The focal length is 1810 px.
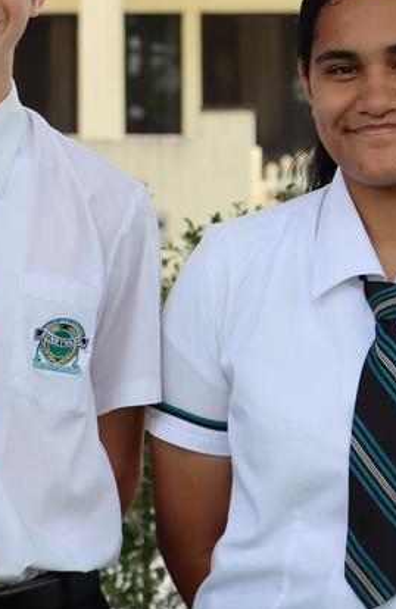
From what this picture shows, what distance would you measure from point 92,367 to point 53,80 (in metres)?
16.7

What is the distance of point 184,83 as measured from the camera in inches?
764

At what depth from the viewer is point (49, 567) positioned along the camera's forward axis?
108 inches

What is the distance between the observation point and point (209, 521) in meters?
2.87

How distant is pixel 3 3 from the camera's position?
2.81 metres

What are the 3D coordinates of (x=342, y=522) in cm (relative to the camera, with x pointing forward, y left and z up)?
(256, -20, -31)

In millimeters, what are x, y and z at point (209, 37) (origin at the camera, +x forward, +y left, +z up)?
(19593, -130, 2912)

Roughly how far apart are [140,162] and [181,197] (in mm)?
474

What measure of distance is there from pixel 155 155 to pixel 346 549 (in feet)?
43.2

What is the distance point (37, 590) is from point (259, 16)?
1729cm

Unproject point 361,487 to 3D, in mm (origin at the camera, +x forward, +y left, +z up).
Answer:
(2535, -227, -254)

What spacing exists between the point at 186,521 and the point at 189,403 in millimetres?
212

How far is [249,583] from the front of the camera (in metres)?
2.61

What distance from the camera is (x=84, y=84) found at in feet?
60.5

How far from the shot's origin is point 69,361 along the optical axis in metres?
2.82

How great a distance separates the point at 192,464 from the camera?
9.20 feet

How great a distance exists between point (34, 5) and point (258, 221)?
55 centimetres

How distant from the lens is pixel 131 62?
763 inches
